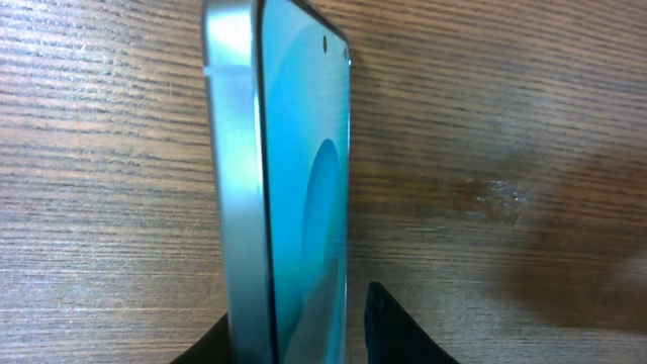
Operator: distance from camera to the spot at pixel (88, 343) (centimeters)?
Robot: It's 11.6 centimeters away.
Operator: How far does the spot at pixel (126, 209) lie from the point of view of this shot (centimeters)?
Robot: Around 10.6 centimeters.
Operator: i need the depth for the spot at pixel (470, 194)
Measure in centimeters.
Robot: Depth: 12.7 centimeters.
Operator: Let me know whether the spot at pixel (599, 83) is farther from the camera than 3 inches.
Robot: yes
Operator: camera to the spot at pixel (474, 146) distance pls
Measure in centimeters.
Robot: I'd estimate 12.2 centimeters.
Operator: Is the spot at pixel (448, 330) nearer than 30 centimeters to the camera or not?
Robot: yes
